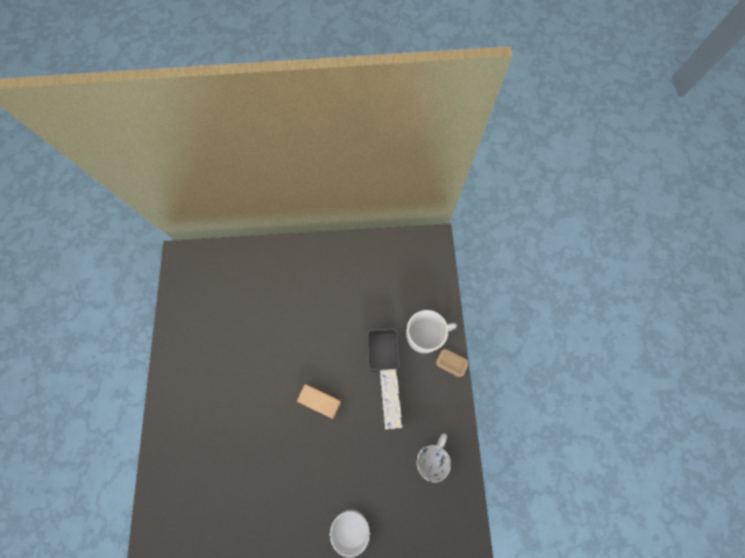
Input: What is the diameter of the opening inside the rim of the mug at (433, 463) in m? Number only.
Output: 0.073
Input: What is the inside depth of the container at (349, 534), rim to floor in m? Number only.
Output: 0.034
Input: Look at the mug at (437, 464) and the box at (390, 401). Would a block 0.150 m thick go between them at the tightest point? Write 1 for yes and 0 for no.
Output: 0
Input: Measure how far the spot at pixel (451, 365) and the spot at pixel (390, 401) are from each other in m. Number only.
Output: 0.198
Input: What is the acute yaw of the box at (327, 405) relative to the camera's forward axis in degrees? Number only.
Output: 61
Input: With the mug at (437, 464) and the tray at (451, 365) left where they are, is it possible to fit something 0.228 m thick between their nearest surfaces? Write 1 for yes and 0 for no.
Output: 0
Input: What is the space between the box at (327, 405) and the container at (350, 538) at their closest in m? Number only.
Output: 0.203
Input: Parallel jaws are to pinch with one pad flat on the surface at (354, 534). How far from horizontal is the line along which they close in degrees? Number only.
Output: 90
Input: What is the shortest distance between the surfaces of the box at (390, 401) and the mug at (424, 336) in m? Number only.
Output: 0.072
